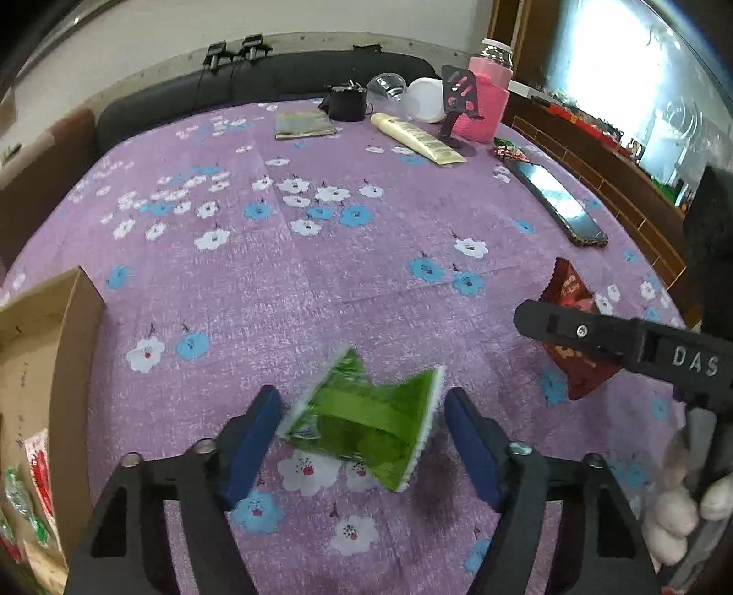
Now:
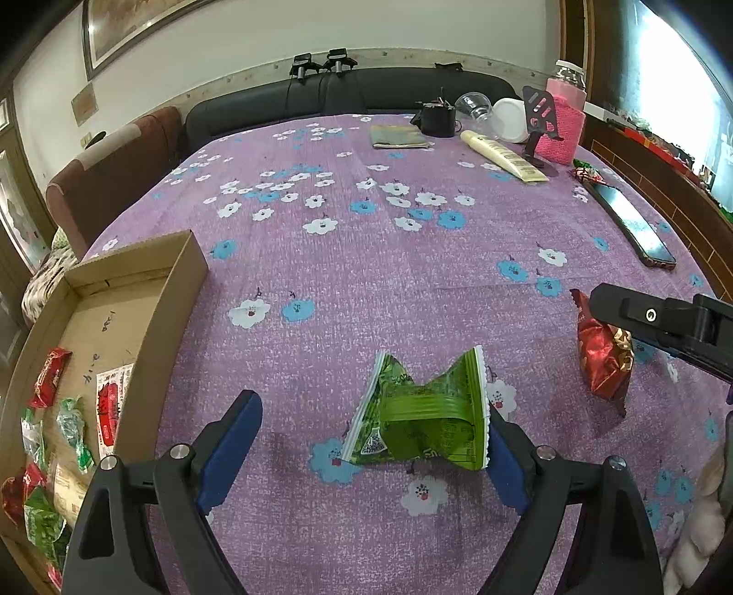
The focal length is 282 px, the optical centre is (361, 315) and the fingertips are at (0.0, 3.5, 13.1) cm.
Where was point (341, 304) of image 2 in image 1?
[236, 333]
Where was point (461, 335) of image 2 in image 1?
[369, 356]
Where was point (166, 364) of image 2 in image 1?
[77, 422]
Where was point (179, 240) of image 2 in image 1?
[70, 279]
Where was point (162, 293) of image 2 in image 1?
[59, 344]
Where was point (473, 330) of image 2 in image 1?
[384, 347]
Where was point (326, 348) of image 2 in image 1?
[225, 388]
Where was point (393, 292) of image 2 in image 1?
[290, 312]
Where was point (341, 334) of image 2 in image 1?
[239, 371]
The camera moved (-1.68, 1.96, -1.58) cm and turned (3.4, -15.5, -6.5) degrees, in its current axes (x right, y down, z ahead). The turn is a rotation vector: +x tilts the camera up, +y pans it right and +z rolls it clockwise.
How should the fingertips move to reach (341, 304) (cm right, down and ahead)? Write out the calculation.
Same point in image 1: (236, 333)
Lens distortion: small
Corrected for the turn = (236, 333) rotated by (-3.4, 15.5, 6.5) degrees = (317, 339)
Disparity in y = 339 - 304 = 35 px
Pixels from centre = 339 - 315 = 24 px
Depth = (focal length × move down - pixels from centre × move ahead) / disparity = (282 × 1.96 - 24 × (-1.58)) / 35 = (552.72 - (-37.92)) / 35 = 590.64 / 35 = 16.9 cm
Right of the camera = (x - centre x) × depth / focal length = (341 - 361) × 16.9 / 282 = -1.2 cm
Down from the camera = (y - centre y) × depth / focal length = (304 - 315) × 16.9 / 282 = -0.7 cm
Offset = (right, down, depth) - fingertips = (-1.2, -0.7, 16.9) - (0.0, 3.5, 13.1) = (-1.2, -4.2, 3.8) cm
Between the fingers? no
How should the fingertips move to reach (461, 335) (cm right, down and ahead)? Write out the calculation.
Same point in image 1: (369, 356)
Lens distortion: small
Corrected for the turn = (369, 356) rotated by (-3.4, 15.5, 6.5) degrees = (442, 381)
Disparity in y = 381 - 335 = 46 px
Pixels from centre = 381 - 315 = 66 px
Depth = (focal length × move down - pixels from centre × move ahead) / disparity = (282 × 1.96 - 66 × (-1.58)) / 46 = (552.72 - (-104.28)) / 46 = 657 / 46 = 14.3 cm
Right of the camera ≈ 5.3 cm
Down from the camera ≈ 1.1 cm
Offset = (right, down, depth) - fingertips = (5.3, 1.1, 14.3) - (0.0, 3.5, 13.1) = (5.3, -2.4, 1.2) cm
Between the fingers? no
